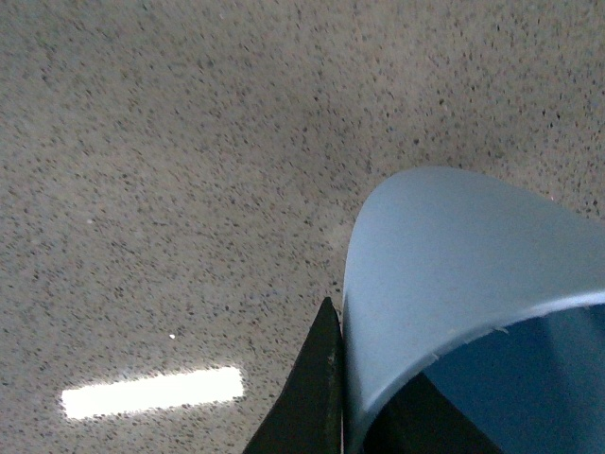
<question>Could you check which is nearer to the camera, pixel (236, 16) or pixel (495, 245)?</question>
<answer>pixel (495, 245)</answer>
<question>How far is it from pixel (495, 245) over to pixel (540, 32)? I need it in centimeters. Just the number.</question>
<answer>20.3</answer>
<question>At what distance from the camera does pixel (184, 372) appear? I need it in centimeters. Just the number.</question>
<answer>24.3</answer>
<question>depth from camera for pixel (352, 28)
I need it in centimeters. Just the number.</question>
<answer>21.3</answer>
